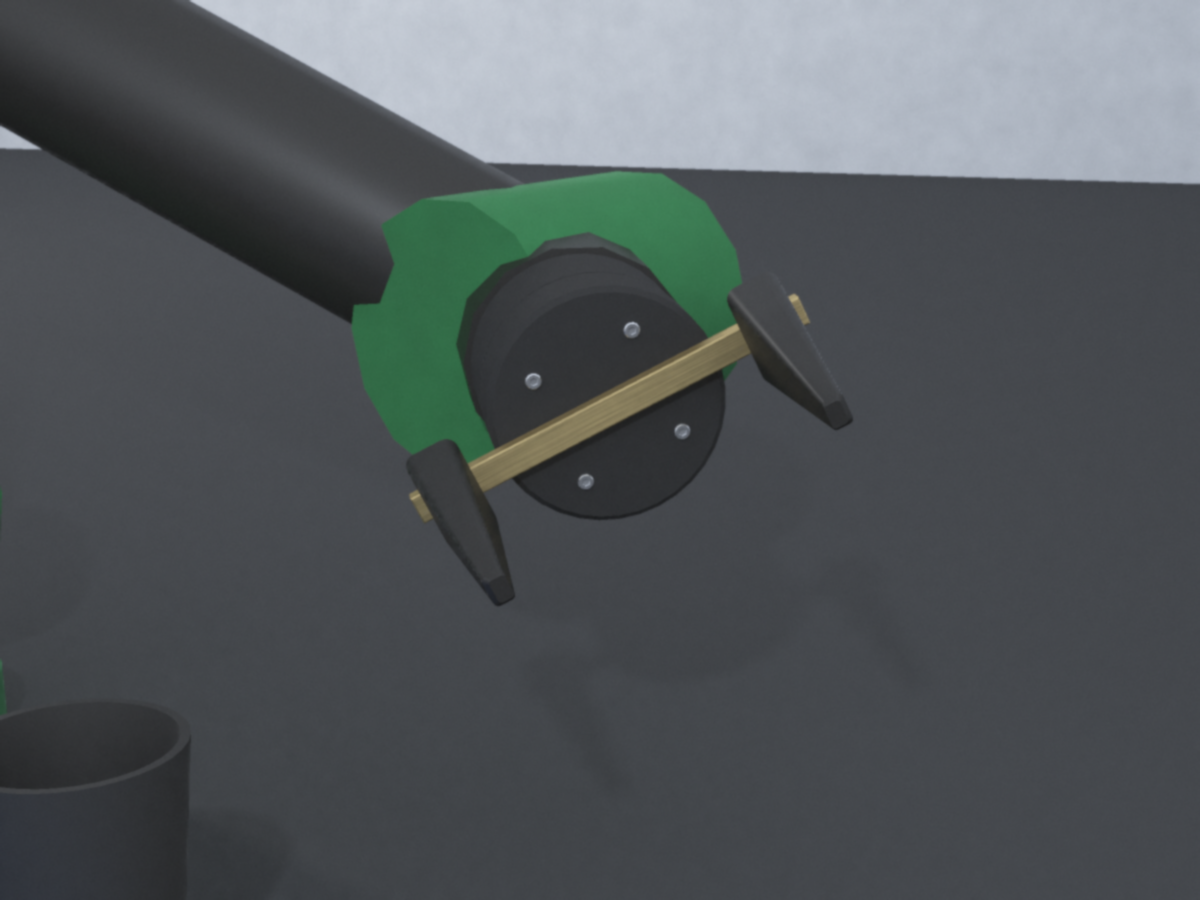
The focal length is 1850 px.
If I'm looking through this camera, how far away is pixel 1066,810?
71.8 cm
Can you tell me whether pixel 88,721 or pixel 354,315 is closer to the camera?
Pixel 88,721
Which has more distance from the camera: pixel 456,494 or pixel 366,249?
Pixel 366,249
